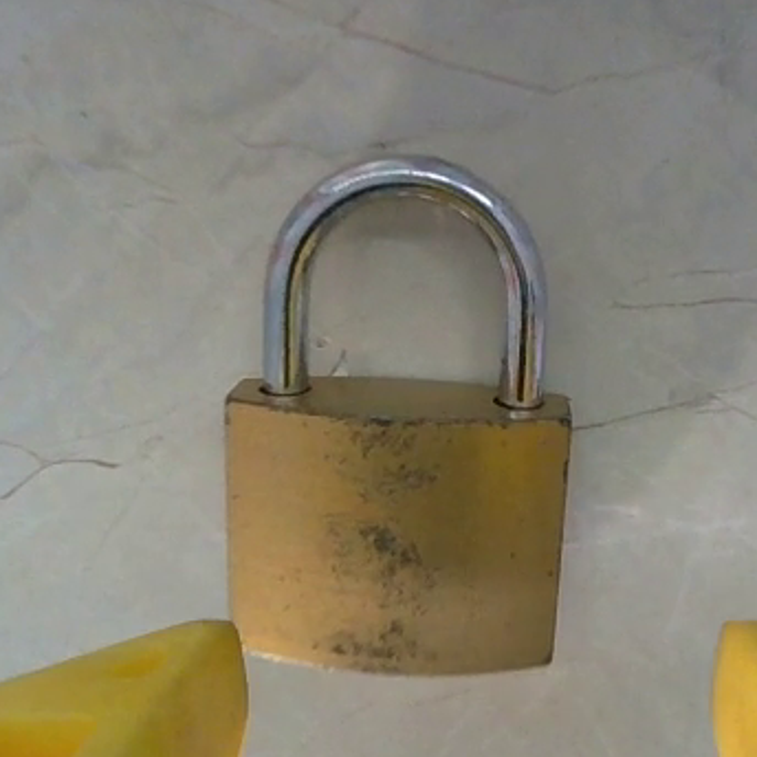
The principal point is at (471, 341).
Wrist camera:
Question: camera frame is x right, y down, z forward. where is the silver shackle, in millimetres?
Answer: [-8, -23, 121]

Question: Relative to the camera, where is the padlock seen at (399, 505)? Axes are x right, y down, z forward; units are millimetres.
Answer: [-10, 22, 114]

